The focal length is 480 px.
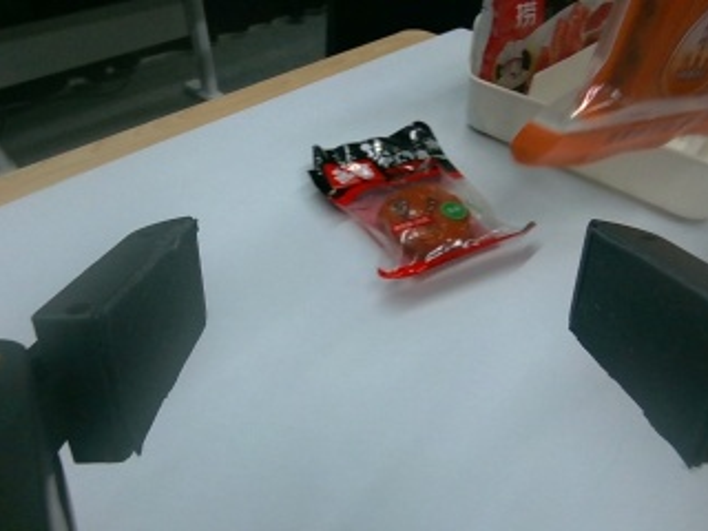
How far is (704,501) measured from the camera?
0.21m

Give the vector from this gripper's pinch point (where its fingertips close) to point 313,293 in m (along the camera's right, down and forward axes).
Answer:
(-0.030, 0.021, 0.183)

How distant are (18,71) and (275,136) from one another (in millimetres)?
1405

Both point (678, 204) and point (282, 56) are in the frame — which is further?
point (282, 56)

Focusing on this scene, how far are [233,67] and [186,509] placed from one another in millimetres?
2186

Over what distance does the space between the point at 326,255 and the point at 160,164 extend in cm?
17.1

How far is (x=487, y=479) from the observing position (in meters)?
0.21

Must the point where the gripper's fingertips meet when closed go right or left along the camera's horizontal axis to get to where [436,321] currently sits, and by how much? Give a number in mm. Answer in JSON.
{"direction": "right", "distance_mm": 42}

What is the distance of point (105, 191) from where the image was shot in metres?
0.36

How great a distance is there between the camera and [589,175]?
14.86 inches

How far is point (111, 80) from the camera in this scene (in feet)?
6.40

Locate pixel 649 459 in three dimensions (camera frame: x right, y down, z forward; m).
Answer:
(0.138, 0.091, 0.222)

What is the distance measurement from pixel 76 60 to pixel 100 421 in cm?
178.5

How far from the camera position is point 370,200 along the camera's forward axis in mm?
333

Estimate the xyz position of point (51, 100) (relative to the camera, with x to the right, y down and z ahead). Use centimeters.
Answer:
(-114.6, -62.6, 182.1)

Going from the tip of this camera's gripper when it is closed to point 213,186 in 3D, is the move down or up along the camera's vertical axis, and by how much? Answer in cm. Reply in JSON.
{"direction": "up", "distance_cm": 5.5}

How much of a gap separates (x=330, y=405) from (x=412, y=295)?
3.48 inches

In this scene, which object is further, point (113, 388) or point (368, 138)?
point (368, 138)

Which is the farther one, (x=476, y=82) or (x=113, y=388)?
(x=476, y=82)

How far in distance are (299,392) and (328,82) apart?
36.3 centimetres

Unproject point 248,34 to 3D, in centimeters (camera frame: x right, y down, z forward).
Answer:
(-52.6, -115.8, 240.1)

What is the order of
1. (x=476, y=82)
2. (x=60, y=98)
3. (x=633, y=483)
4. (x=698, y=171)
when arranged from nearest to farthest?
(x=633, y=483), (x=698, y=171), (x=476, y=82), (x=60, y=98)

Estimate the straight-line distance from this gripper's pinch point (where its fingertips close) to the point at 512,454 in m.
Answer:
0.16

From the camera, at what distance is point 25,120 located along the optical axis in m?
1.71

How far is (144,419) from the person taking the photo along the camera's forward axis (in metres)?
0.07

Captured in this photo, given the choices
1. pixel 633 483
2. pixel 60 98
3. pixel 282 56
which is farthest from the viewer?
pixel 282 56

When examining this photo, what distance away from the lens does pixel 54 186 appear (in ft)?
1.18
